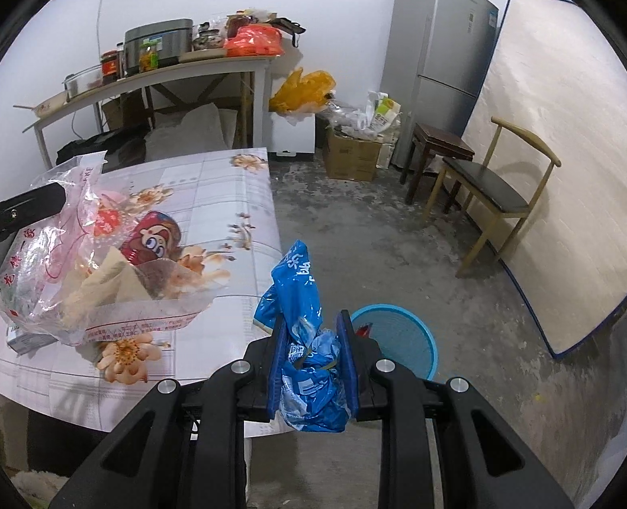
the crumpled blue wrapper at (309, 349) distance to camera ... 0.101 m
range to the blue basket at (410, 336) ... 0.601 m
the spot at (303, 183) observed depth ... 1.411 m
depth at the spot at (194, 83) ... 1.266 m
the table at (217, 204) depth (from camera) ... 0.393 m
range to the spot at (146, 149) ... 0.948 m
